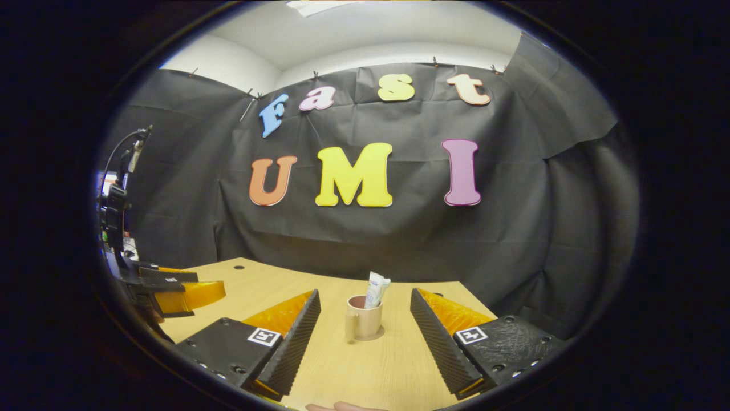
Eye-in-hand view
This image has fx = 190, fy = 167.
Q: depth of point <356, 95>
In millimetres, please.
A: I'd estimate 854 millimetres.
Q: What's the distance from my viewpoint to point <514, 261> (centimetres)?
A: Point <514, 261> sits about 53.7 centimetres away.
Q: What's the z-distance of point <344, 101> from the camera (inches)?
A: 34.5 inches or so.
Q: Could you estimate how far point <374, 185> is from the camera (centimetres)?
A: 77.7 centimetres, roughly.
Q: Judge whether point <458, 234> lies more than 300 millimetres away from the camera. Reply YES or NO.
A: YES
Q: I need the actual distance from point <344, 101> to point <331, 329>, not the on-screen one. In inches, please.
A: My estimate is 45.9 inches.
